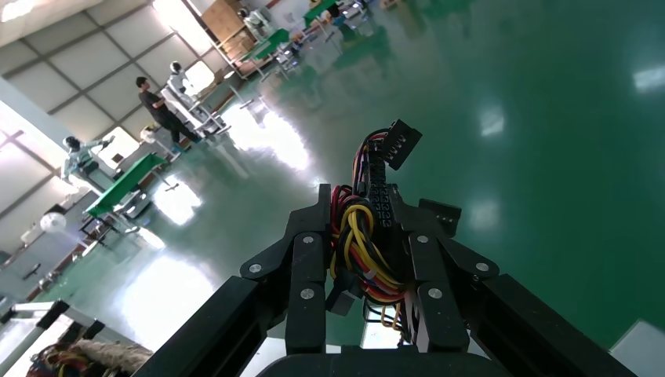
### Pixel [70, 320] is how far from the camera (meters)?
0.958 m

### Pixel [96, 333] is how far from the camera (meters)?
0.996 m

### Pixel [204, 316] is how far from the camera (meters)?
0.079 m

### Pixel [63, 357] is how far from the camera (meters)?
0.430 m

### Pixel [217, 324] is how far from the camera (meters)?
0.077 m

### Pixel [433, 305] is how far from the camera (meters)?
0.081 m

